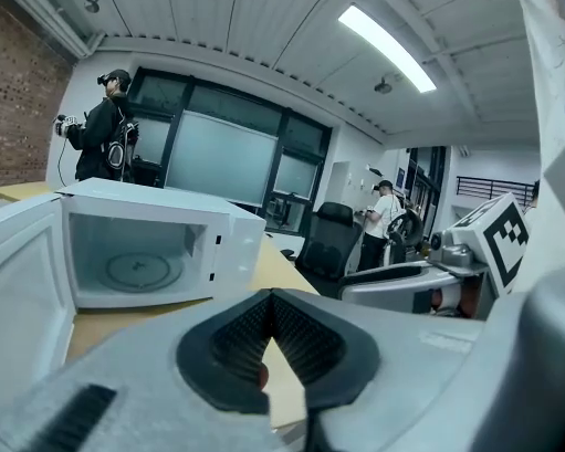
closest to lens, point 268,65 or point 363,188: point 268,65
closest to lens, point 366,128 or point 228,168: point 228,168
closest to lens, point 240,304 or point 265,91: point 240,304
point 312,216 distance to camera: 159 cm
